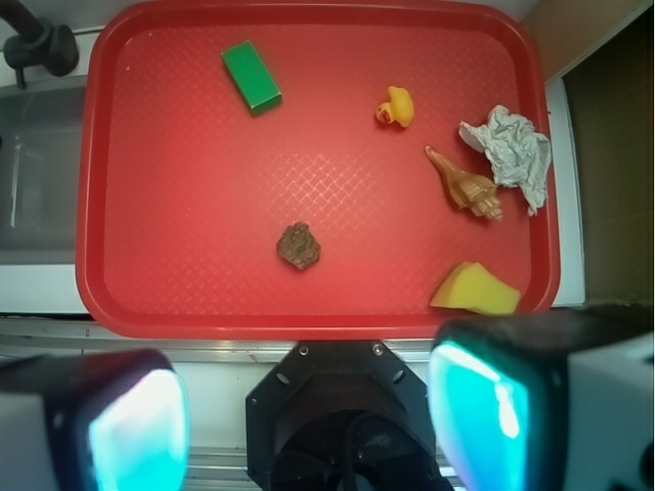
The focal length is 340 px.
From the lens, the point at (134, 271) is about 29 centimeters away.
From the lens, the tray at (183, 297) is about 29 centimeters away.
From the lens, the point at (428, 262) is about 30 centimeters away.
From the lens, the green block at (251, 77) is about 29 centimeters away.
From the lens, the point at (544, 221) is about 29 centimeters away.
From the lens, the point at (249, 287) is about 29 centimeters away.
